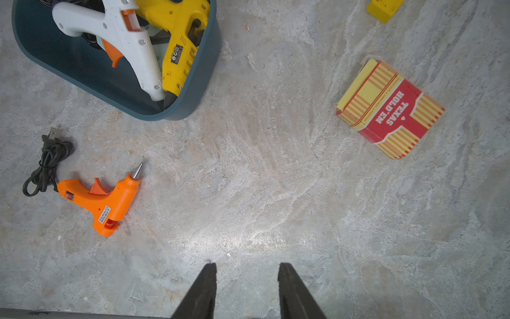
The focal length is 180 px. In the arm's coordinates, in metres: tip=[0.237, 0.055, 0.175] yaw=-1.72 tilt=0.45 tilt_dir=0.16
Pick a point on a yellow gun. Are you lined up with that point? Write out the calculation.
Yellow gun: at (181, 18)
Spot straight below the gripper: (265, 202)
Offset right in the picture ≈ -0.092 m
Offset up in the picture ≈ 0.205 m
Picture right, in the arm's axes = (cos(yaw), sin(yaw)) = (cos(-1.72), sin(-1.72)) = (-0.149, -0.989)
Picture up, in the arm's axes = (-sin(yaw), cos(yaw)) = (0.989, -0.149)
Move = offset right × picture right + offset up × picture up = -0.092 × (-0.149, -0.989) + 0.205 × (0.989, -0.149) = (0.216, 0.060) m
Target = tip + move = (0.237, 0.055) + (0.216, 0.060) = (0.453, 0.115) m
Length of the move = √(0.216² + 0.060²) = 0.224 m
Lined up (within 0.02 m)? 0.224 ≥ 0.02, so no
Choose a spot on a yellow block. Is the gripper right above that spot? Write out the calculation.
Yellow block: at (381, 9)
Spot straight below the gripper: (265, 202)
Offset right in the picture ≈ 0.135 m
Offset up in the picture ≈ 0.223 m
Picture right, in the arm's axes = (cos(yaw), sin(yaw)) = (cos(-1.72), sin(-1.72)) = (-0.149, -0.989)
Picture up, in the arm's axes = (-sin(yaw), cos(yaw)) = (0.989, -0.149)
Move = offset right × picture right + offset up × picture up = 0.135 × (-0.149, -0.989) + 0.223 × (0.989, -0.149) = (0.200, -0.167) m
Target = tip + move = (0.237, 0.055) + (0.200, -0.167) = (0.437, -0.112) m
Length of the move = √(0.200² + (-0.167)²) = 0.261 m
Lined up (within 0.02 m)? 0.261 ≥ 0.02, so no
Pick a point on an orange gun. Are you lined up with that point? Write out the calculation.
Orange gun: at (109, 206)
Spot straight below the gripper: (265, 202)
Offset right in the picture ≈ -0.236 m
Offset up in the picture ≈ -0.011 m
Picture right, in the arm's axes = (cos(yaw), sin(yaw)) = (cos(-1.72), sin(-1.72)) = (-0.149, -0.989)
Picture up, in the arm's axes = (-sin(yaw), cos(yaw)) = (0.989, -0.149)
Move = offset right × picture right + offset up × picture up = -0.236 × (-0.149, -0.989) + (-0.011) × (0.989, -0.149) = (0.024, 0.235) m
Target = tip + move = (0.237, 0.055) + (0.024, 0.235) = (0.261, 0.290) m
Length of the move = √(0.024² + 0.235²) = 0.236 m
Lined up (within 0.02 m)? 0.236 ≥ 0.02, so no
